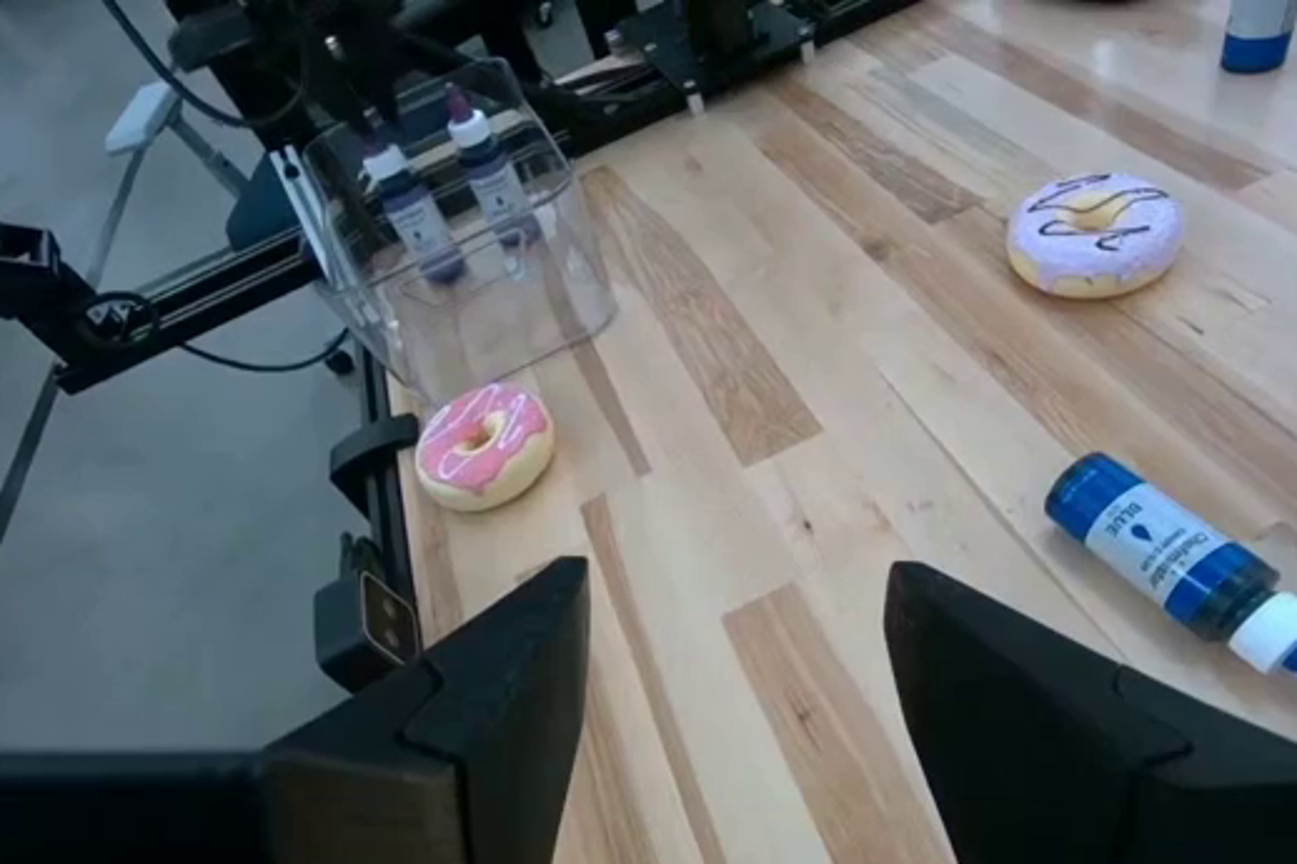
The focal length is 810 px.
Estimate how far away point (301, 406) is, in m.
2.246
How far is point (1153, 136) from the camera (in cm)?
49.9
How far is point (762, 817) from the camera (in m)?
0.307
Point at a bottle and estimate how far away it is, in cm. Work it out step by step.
Location: (1195, 572)
Edge pixels: (1190, 630), (1245, 552)
Span in the image = √((1245 − 1190)² + (630 − 552)²) = 95 px
Physical span ≈ 3.3 cm
Depth = focal length × physical span / span in the image = 810 × 3.3 / 95 = 28.1 cm
